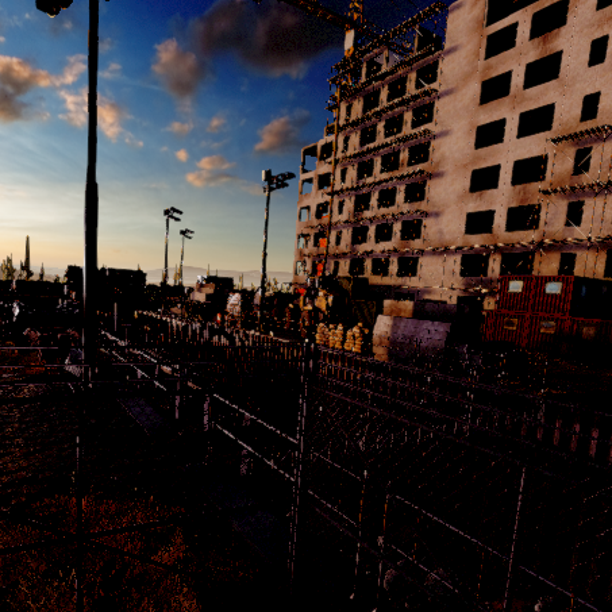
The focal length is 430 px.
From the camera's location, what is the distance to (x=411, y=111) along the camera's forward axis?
5127 cm

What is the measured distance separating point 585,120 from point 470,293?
16.6 metres

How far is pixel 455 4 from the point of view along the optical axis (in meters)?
47.6

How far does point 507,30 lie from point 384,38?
45.9 ft

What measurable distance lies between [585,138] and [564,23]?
13.9 meters

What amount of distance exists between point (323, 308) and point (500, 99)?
28.9 m

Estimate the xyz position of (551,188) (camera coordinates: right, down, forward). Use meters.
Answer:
(18.99, -8.98, 37.45)

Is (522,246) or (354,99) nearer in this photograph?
(522,246)

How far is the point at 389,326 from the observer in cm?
2130

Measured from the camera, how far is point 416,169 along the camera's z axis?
50.2 meters

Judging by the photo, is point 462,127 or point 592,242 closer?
point 592,242

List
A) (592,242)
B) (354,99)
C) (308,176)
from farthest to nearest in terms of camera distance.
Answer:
(308,176), (354,99), (592,242)

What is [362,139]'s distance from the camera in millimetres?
58410

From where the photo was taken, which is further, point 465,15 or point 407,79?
point 407,79

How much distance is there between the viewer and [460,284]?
148 ft

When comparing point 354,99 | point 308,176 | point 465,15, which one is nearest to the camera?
point 465,15

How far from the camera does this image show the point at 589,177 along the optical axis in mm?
35407

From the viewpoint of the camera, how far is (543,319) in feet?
102

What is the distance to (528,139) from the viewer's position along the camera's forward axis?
40.9 m

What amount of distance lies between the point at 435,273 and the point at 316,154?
104ft

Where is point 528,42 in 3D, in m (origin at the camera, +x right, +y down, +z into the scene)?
(18.64, -22.24, 41.59)

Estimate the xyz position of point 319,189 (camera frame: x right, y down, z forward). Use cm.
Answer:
(163, -1776, 6984)

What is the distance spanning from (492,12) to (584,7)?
30.8 feet
